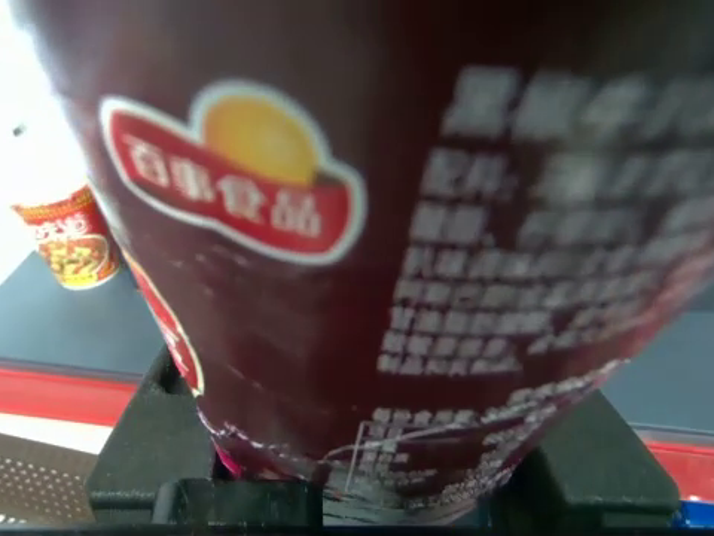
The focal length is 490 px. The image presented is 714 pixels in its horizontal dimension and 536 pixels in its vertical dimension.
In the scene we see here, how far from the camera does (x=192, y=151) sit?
36 mm

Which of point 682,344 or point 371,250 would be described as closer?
point 371,250

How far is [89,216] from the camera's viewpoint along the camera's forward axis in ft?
1.254

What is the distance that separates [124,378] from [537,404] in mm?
361

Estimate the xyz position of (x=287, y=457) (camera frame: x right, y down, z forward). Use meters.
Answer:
(-0.009, 0.025, 0.066)

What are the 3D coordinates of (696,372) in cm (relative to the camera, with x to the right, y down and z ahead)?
(25.2, 7.9, 39.4)

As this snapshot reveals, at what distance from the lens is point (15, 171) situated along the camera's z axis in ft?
1.178

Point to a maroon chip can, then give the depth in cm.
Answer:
(430, 255), 4.0 cm

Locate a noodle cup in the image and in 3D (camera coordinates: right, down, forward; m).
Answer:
(64,231), at (-0.237, -0.030, 0.380)

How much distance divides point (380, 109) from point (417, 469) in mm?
49

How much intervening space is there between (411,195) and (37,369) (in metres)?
0.415

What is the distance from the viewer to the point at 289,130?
3.4cm

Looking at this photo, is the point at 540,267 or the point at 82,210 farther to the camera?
the point at 82,210

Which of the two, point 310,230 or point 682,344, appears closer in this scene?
point 310,230

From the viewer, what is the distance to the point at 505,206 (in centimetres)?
3.7

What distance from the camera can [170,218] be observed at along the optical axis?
0.042 metres

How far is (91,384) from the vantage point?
0.354 meters

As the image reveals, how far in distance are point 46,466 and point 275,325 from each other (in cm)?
40.9

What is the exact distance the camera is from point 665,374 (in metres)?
0.391
